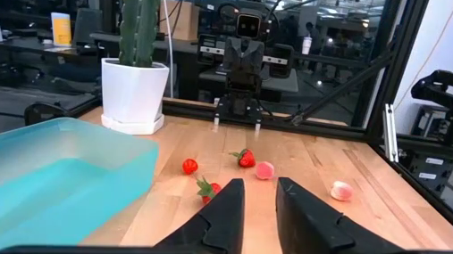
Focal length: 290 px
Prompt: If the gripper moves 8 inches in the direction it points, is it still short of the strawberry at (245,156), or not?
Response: yes

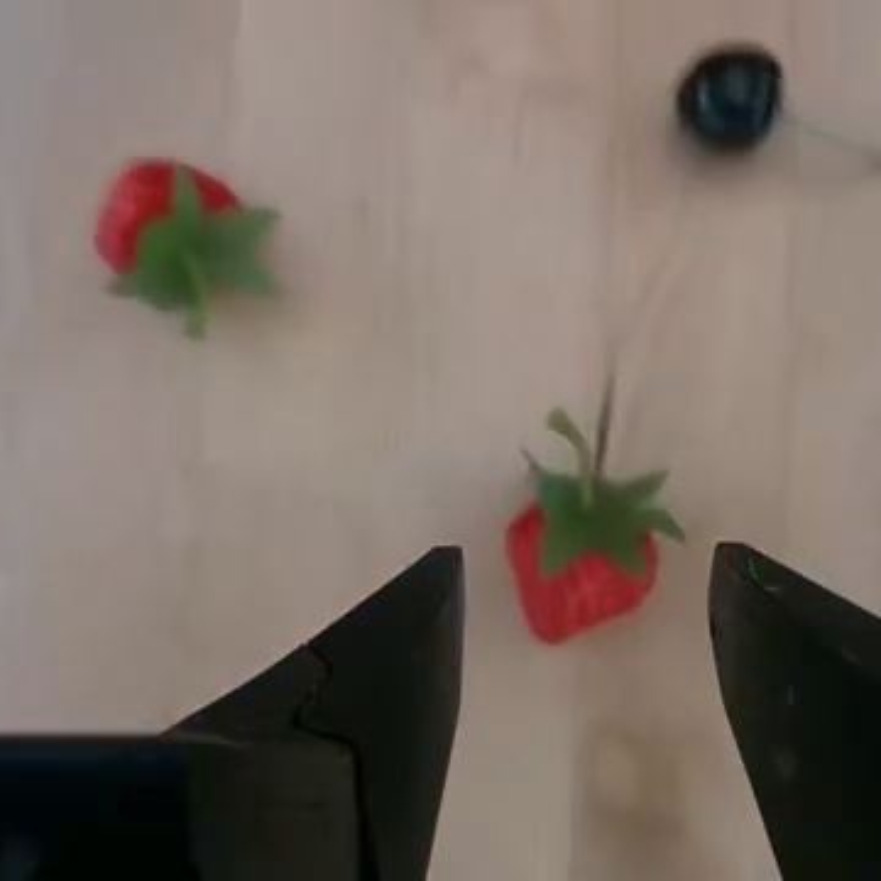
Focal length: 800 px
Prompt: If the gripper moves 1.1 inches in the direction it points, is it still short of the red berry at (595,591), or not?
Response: yes

